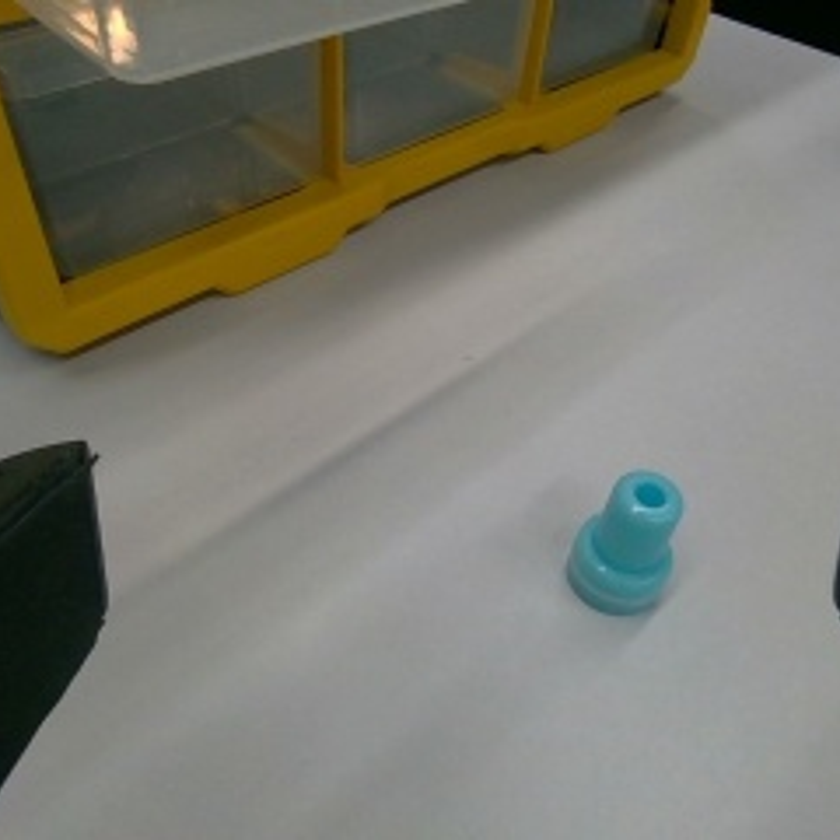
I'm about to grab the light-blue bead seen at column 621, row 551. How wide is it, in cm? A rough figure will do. 2 centimeters
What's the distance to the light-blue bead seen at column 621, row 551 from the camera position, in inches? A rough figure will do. 8 inches
